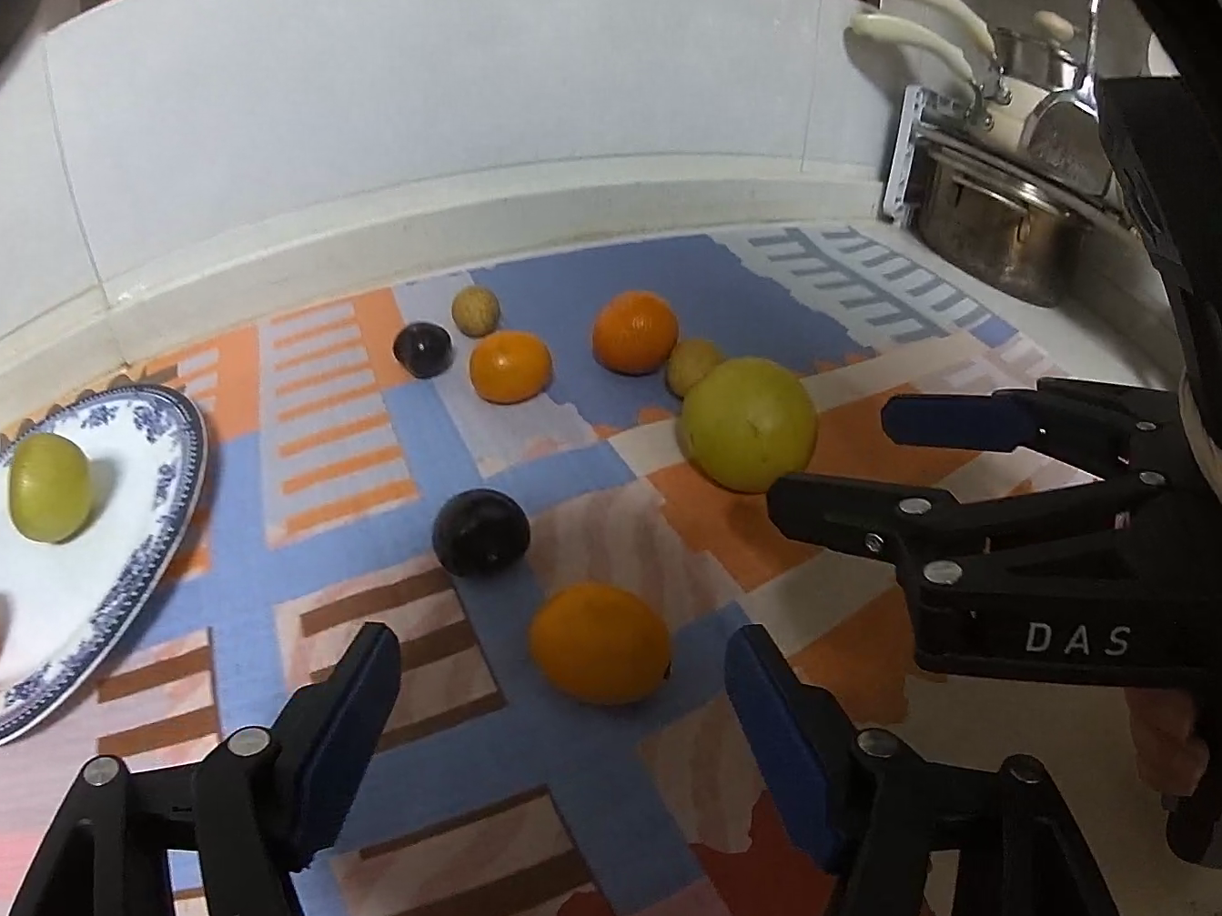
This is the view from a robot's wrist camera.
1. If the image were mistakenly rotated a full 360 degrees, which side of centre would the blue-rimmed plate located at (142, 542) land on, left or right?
left
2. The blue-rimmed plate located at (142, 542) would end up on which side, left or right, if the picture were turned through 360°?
left
